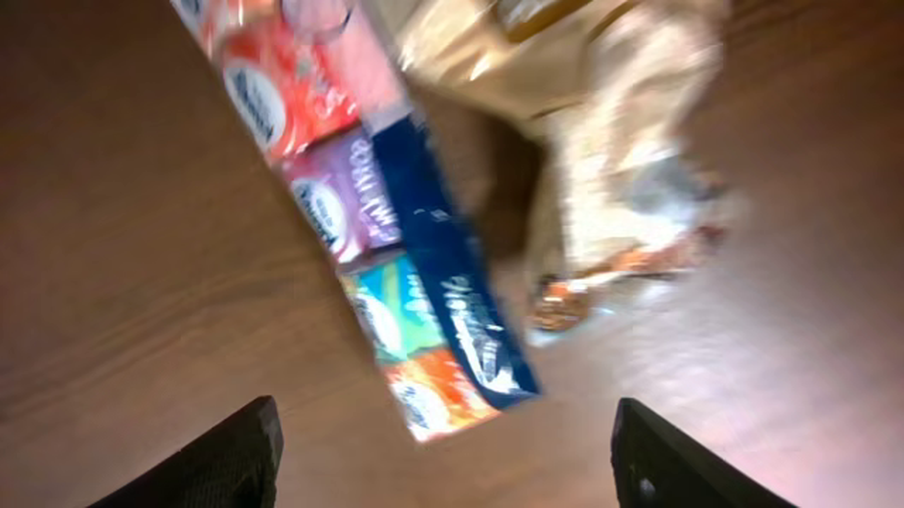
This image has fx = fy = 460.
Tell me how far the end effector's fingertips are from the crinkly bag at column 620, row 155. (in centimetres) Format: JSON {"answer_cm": 17.5}
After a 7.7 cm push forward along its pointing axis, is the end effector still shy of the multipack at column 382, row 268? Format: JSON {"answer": true}
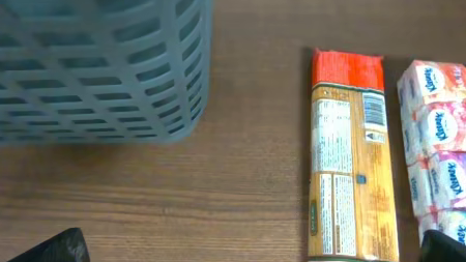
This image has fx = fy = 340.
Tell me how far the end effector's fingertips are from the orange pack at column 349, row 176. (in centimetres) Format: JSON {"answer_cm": 25.1}
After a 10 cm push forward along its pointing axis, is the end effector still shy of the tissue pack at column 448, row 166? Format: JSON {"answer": true}
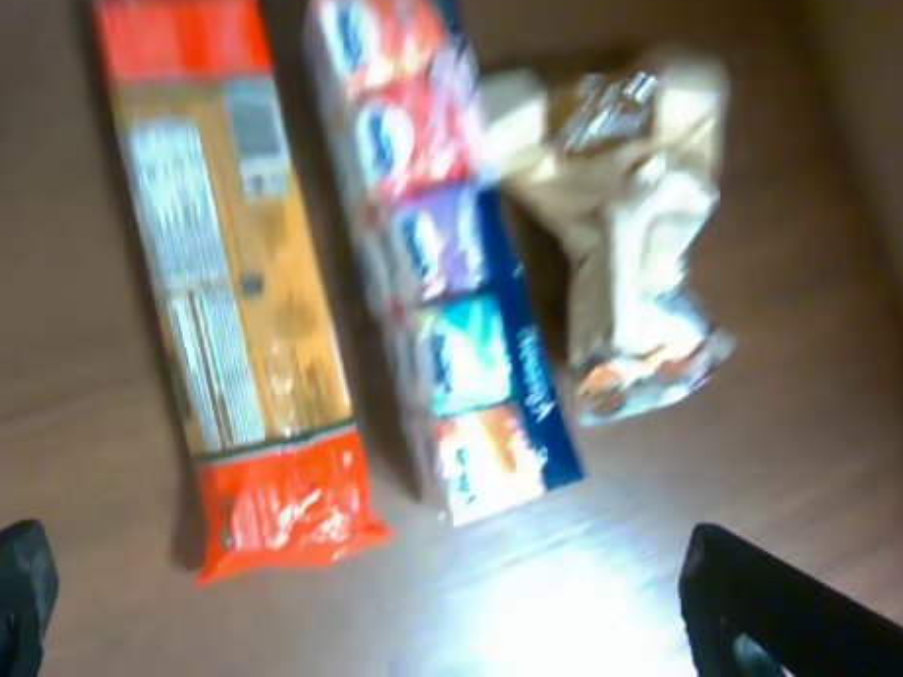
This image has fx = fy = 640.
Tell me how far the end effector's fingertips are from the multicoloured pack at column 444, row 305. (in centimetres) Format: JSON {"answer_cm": 21.0}
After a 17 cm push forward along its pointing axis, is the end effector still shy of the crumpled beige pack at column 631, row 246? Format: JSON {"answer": true}
